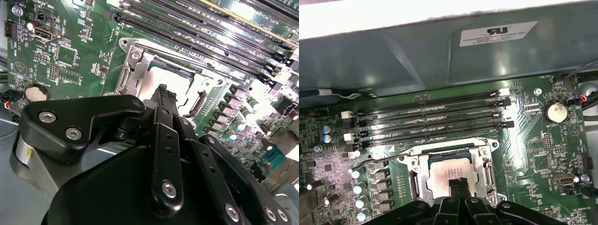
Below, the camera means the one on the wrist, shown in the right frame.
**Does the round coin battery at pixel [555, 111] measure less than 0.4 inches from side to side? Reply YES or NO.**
NO

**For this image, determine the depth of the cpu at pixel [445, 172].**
The distance between the lens and the cpu at pixel [445, 172] is 7.0 inches.

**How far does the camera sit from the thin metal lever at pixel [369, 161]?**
Along the camera's viewing axis, the thin metal lever at pixel [369, 161] is 7.2 inches out.

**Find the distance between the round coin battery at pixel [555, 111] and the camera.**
In camera coordinates, the round coin battery at pixel [555, 111] has a depth of 7.2 inches.

